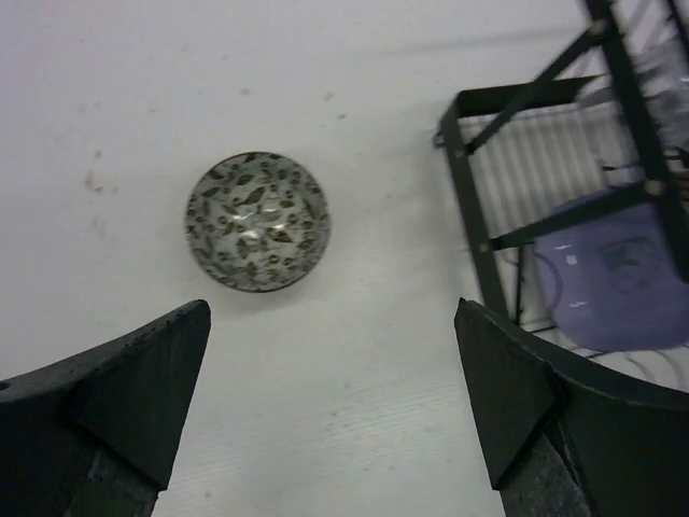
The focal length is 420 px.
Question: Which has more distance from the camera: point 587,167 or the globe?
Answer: not in this picture

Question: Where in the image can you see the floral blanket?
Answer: no floral blanket in this image

